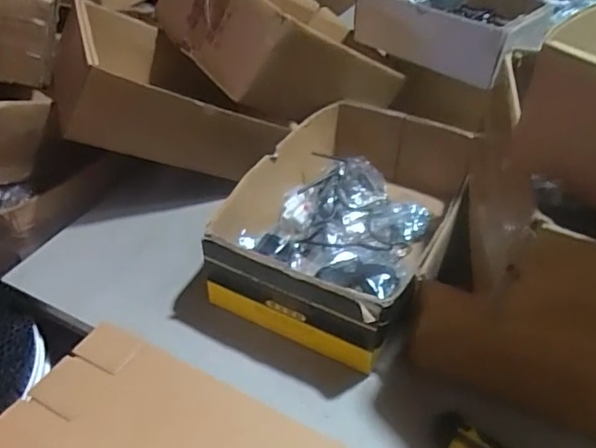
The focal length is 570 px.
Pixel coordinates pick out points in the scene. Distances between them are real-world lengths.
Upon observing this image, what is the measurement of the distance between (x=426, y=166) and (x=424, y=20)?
226 millimetres

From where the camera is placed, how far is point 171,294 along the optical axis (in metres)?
0.67

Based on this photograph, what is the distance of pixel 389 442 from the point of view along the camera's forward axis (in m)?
0.55

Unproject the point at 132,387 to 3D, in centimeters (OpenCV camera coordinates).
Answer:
(-16.9, 16.6, 57.4)

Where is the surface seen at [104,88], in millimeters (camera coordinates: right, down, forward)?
(-222, -155, 650)

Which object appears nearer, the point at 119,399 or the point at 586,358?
the point at 586,358

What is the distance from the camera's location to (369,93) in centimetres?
81.4

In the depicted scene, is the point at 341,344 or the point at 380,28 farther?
the point at 380,28

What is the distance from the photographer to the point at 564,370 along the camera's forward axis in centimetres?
49.5

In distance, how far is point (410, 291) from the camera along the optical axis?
0.56 meters

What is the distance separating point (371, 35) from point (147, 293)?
55.5 cm

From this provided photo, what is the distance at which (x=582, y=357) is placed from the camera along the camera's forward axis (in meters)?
0.48

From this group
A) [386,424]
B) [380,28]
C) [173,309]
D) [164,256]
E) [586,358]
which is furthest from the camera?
[380,28]

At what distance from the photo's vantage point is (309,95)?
2.617ft

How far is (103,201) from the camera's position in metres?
0.78

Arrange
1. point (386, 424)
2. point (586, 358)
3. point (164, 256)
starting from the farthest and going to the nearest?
1. point (164, 256)
2. point (386, 424)
3. point (586, 358)

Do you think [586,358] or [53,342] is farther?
[53,342]

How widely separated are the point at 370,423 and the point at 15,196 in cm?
56.4

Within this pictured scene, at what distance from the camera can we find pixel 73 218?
77.1cm

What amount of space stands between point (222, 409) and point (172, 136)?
349 millimetres

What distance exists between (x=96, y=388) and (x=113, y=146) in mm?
295

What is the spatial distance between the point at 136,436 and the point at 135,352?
10.7 cm

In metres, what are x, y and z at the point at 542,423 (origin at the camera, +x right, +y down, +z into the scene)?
(0.235, 0.191, 0.543)
